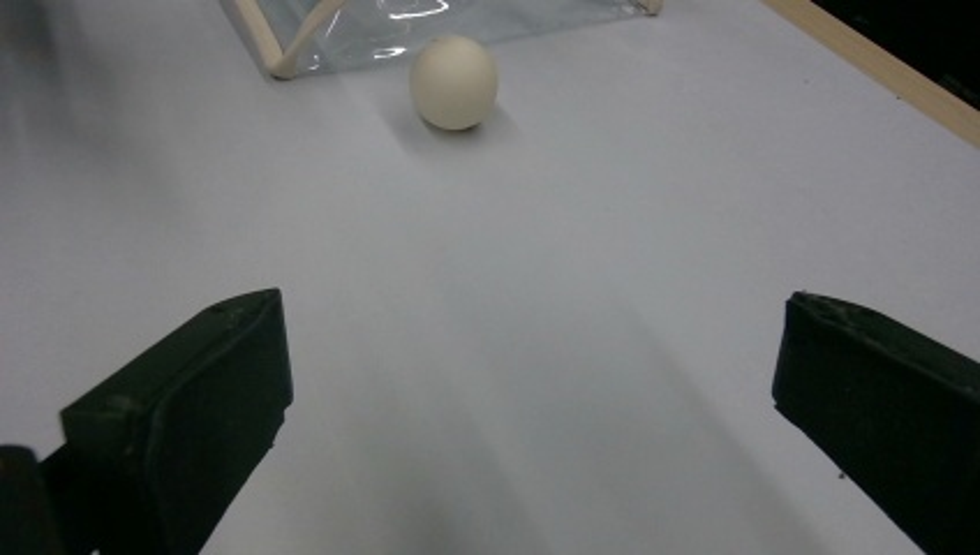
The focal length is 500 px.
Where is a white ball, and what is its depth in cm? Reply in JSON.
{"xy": [454, 68], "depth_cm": 21.0}
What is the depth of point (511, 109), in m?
0.253
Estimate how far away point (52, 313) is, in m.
0.164
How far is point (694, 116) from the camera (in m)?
0.271
